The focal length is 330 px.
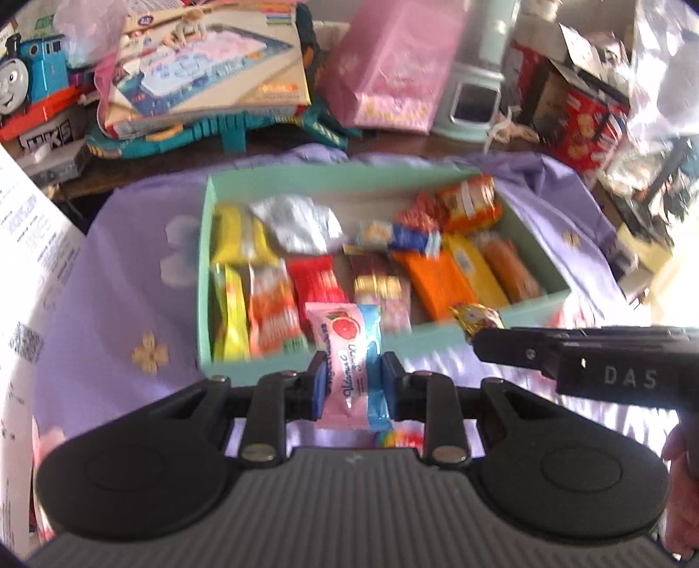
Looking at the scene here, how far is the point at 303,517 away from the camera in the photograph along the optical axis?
4.3cm

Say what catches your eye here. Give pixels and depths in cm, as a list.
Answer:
- pink sachet [350, 363]: 14.7 cm
- green box [437, 337]: 27.2 cm

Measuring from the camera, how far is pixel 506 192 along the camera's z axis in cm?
53.8

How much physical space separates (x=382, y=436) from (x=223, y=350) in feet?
0.475

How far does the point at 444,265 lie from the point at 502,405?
0.283m

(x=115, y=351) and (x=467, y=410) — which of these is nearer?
(x=467, y=410)

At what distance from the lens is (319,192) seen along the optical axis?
412 mm

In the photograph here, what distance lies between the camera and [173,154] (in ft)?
1.505

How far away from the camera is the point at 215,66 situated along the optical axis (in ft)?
1.251

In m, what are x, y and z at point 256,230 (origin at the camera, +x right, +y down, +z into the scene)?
(-0.104, -0.054, 0.337)

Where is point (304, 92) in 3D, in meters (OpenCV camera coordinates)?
(-0.075, -0.292, 0.440)

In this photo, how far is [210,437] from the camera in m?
0.066

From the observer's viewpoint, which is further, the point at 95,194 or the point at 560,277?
the point at 95,194

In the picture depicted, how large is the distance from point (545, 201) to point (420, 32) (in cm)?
39.9

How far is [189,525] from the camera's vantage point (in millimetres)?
37

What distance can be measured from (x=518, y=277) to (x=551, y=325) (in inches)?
3.10

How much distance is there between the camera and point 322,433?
9.37 inches

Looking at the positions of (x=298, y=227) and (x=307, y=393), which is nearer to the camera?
(x=307, y=393)
